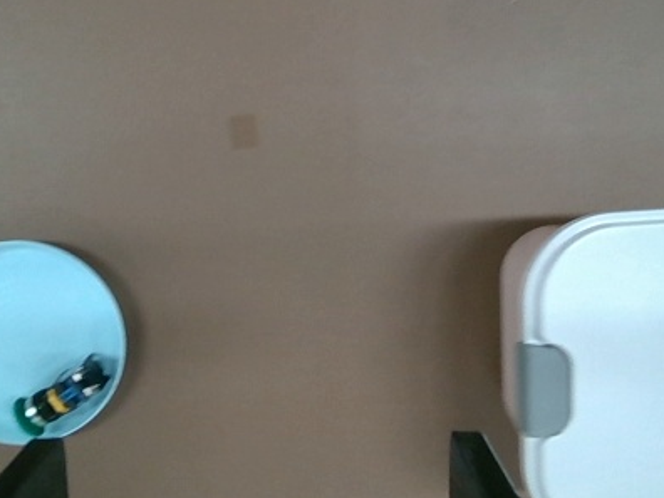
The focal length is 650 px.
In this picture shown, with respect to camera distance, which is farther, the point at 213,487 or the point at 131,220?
the point at 213,487

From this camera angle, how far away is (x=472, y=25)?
0.570 meters

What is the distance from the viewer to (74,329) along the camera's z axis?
1.926 feet

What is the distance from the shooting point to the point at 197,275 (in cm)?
59.0

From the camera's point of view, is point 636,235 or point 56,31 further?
point 56,31

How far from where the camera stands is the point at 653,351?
0.456 m

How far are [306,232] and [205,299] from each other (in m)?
0.110

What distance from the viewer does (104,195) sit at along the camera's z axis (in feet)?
1.886

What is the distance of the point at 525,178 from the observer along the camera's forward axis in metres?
0.591

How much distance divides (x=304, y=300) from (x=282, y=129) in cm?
15.6

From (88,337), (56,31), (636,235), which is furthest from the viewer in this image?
(88,337)

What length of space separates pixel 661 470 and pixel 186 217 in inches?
16.43

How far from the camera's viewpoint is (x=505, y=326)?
1.907 feet

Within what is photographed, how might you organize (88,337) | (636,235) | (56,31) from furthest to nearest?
(88,337) → (56,31) → (636,235)

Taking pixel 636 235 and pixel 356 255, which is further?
pixel 356 255

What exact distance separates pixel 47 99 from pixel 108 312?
0.651 feet

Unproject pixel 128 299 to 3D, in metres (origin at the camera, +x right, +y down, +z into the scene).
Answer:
(-0.186, 0.045, 0.590)

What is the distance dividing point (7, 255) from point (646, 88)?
596 mm

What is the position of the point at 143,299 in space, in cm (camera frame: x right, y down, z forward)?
(-17.2, 4.5, 59.0)

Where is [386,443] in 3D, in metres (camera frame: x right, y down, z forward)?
(0.050, 0.180, 0.621)

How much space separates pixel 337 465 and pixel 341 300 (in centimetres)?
15.6

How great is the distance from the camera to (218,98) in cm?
56.7

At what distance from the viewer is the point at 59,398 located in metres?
0.558
